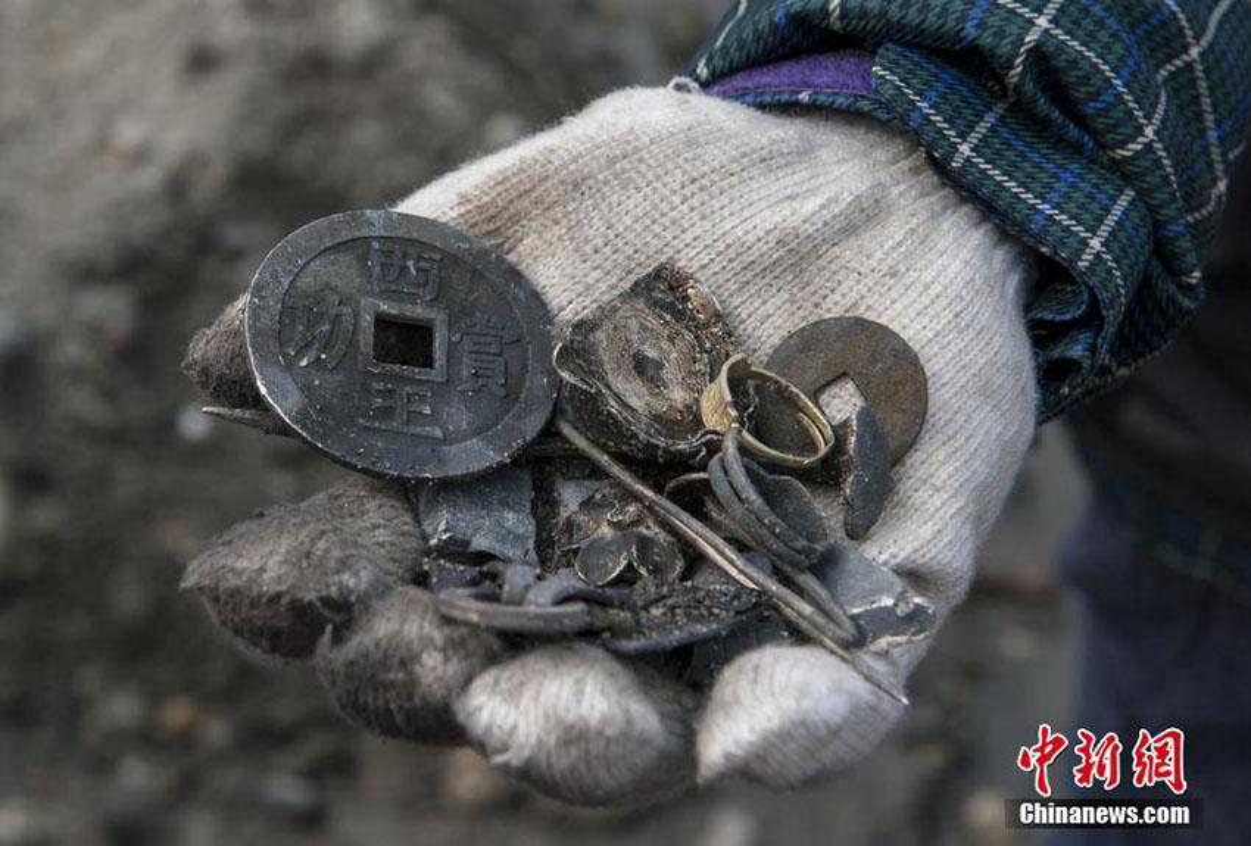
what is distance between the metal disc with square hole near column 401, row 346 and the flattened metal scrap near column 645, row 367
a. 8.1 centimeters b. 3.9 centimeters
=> b. 3.9 centimeters
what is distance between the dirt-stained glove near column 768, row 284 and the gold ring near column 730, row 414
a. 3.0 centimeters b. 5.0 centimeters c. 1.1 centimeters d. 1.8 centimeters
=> a. 3.0 centimeters
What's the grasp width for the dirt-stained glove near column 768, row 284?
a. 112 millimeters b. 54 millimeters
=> a. 112 millimeters
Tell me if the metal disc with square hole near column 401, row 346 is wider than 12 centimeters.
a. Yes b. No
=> b. No
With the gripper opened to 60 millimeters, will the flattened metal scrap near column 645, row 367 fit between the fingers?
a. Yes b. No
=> a. Yes
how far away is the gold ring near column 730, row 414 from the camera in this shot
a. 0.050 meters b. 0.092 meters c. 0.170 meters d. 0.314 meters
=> d. 0.314 meters
